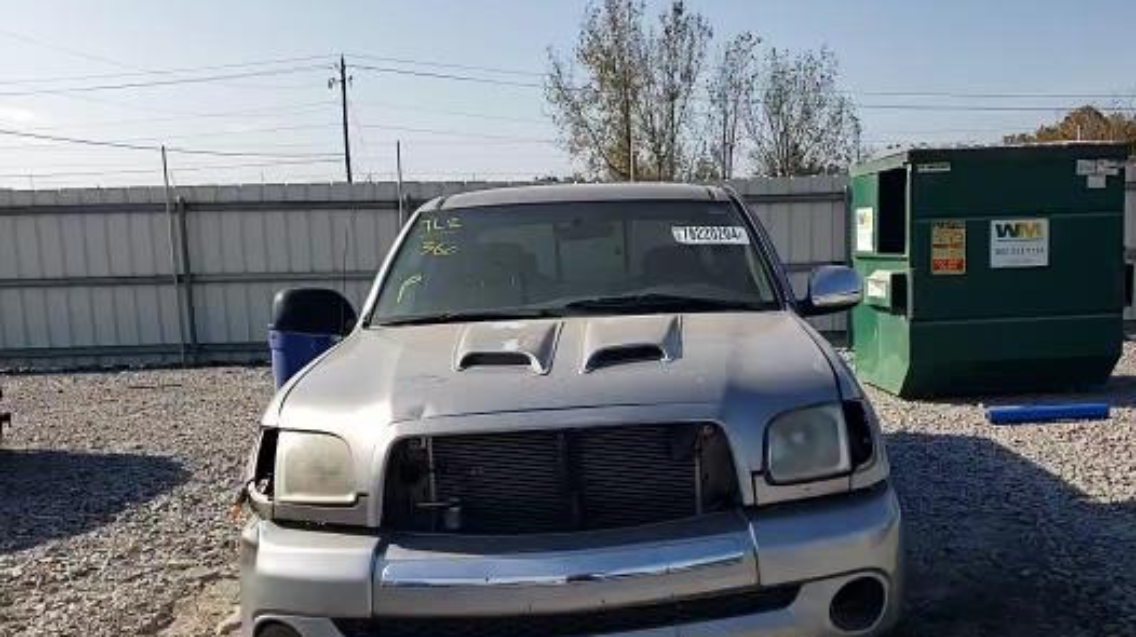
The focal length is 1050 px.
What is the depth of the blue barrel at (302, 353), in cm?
528.1
